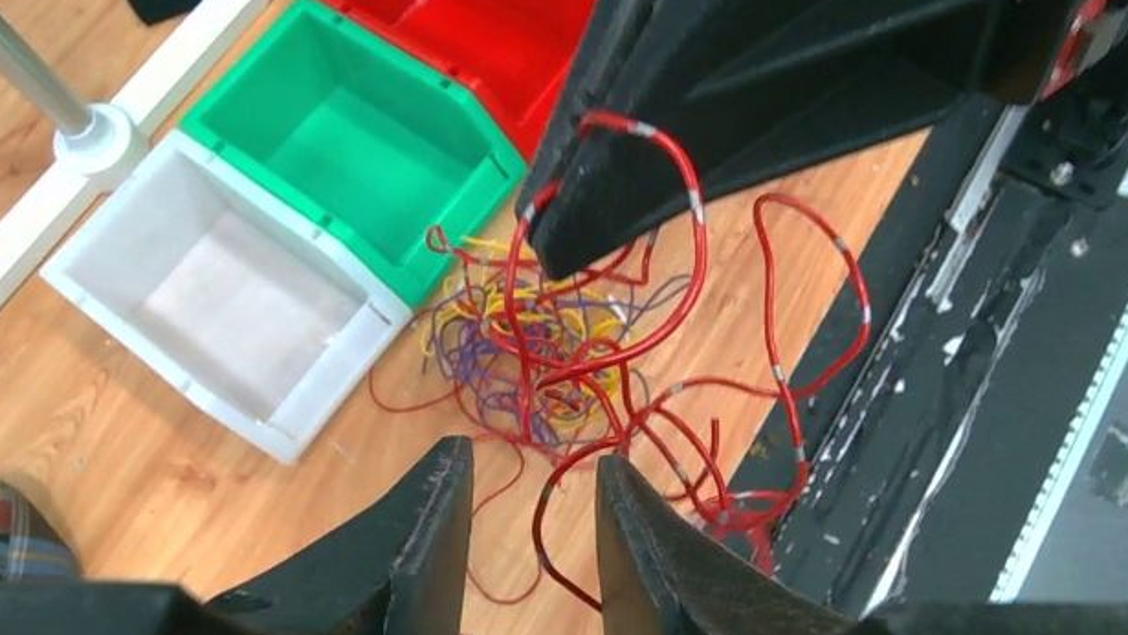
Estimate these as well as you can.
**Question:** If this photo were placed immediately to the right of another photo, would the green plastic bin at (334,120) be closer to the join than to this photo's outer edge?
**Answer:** Yes

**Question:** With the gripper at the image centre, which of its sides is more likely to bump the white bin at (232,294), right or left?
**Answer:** Left

